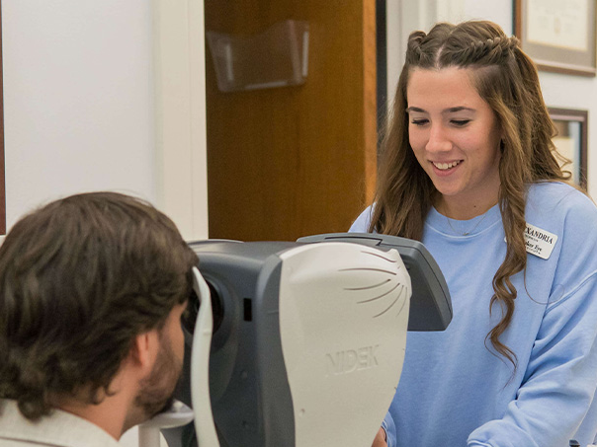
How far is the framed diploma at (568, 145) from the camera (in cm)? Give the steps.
Endpoints: (582, 110), (582, 190)
True span ≈ 24.8 cm
Span in the image = 190 - 110 = 80 px
Focal length ≈ 930 px
Depth = focal length × true span / span in the image = 930 × 24.8 / 80 = 288.3 cm
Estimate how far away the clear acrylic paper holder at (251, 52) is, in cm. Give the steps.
Endpoints: (212, 63), (309, 49)
True span ≈ 26.5 cm
Span in the image = √((309 - 212)² + (63 - 49)²) = 98 px
Depth = focal length × true span / span in the image = 930 × 26.5 / 98 = 251.5 cm
